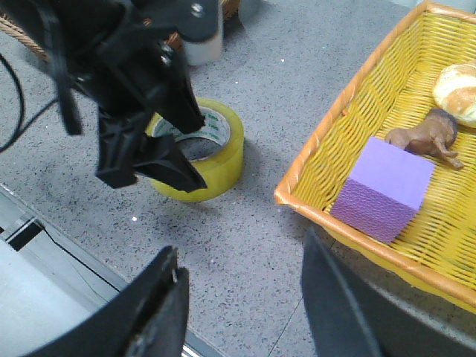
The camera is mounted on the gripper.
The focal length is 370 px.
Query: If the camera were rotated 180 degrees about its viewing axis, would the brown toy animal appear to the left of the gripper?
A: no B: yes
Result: B
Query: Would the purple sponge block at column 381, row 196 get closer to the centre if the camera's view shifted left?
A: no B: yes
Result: A
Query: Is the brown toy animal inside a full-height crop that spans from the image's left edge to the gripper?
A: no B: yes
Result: A
